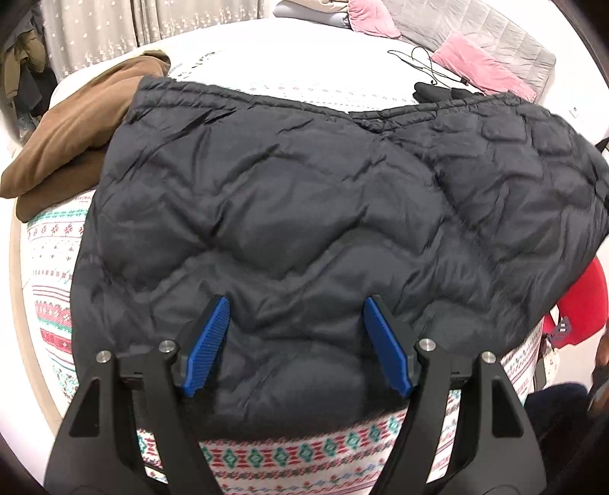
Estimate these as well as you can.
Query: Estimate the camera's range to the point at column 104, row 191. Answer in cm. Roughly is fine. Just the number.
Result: 12
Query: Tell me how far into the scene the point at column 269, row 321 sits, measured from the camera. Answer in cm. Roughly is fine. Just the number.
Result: 11
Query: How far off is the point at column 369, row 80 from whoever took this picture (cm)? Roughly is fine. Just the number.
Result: 45
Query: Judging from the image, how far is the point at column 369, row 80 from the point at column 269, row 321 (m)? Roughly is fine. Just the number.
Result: 0.59
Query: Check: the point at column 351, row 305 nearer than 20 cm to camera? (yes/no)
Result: Yes
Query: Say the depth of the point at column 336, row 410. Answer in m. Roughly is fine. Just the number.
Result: 0.09
